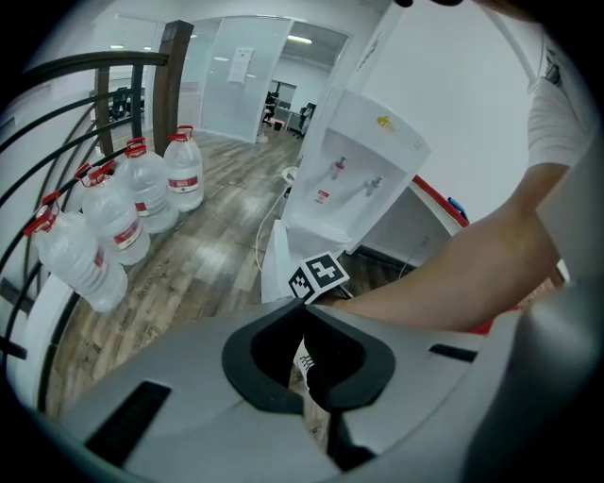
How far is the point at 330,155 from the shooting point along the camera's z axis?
1.048 ft

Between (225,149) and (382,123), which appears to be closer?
(382,123)

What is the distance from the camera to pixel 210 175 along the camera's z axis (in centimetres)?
116.4

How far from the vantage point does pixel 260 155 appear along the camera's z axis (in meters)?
1.89

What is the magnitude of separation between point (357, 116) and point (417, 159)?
0.598ft

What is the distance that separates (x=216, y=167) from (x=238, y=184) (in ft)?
1.39

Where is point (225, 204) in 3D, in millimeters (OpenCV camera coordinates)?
(-586, -281, 992)

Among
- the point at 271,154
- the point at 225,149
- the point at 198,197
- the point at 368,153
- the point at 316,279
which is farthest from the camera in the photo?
the point at 271,154

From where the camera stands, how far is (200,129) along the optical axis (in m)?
1.99

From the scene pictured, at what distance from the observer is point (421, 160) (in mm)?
265

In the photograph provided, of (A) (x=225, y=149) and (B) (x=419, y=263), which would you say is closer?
(B) (x=419, y=263)

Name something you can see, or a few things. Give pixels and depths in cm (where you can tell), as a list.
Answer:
- white water dispenser [354, 174]
- white cabinet door [275, 269]: 40.5 cm

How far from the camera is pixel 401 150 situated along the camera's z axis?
263 millimetres

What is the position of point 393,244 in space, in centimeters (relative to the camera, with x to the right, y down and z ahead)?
(72.7, 3.0, 102.9)

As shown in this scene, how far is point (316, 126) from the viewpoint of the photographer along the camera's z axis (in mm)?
276

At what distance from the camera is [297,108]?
3422 mm

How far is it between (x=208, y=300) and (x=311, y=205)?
2.030ft

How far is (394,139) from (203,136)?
2.95 m
